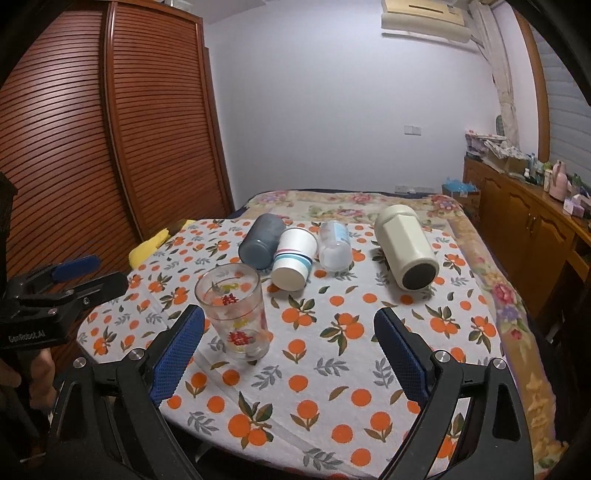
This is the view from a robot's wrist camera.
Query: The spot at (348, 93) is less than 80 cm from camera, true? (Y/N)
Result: N
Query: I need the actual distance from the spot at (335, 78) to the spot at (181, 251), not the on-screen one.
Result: 208 cm or so.
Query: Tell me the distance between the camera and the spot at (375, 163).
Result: The depth is 203 cm.
